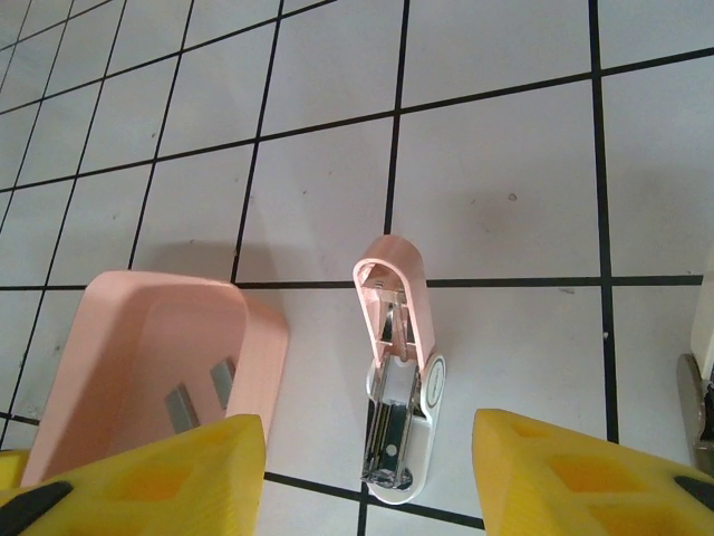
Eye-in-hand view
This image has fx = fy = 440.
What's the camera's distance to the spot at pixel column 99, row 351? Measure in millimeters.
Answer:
274 millimeters
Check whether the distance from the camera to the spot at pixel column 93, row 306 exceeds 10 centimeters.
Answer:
yep
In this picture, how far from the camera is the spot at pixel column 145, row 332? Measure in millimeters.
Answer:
289 millimeters
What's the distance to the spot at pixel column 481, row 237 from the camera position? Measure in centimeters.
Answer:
20.8 centimeters
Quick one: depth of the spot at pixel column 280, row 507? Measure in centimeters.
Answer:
21.6 centimeters
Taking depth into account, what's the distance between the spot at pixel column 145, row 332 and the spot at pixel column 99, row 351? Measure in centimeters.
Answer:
2.8 centimeters
